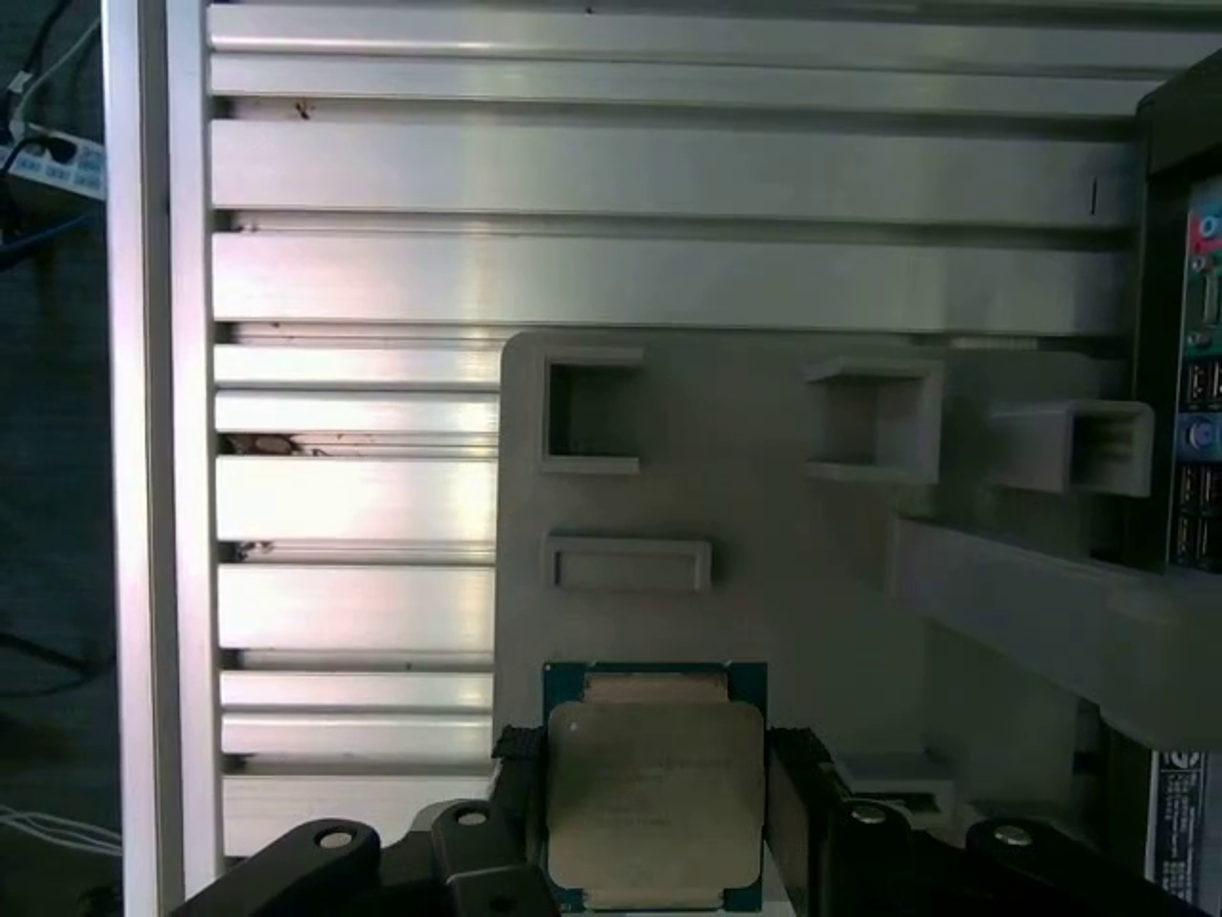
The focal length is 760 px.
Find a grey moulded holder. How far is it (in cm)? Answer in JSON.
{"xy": [875, 402], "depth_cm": 26.9}
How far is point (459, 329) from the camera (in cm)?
27.2
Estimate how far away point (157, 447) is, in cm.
27.1
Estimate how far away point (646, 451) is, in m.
0.270
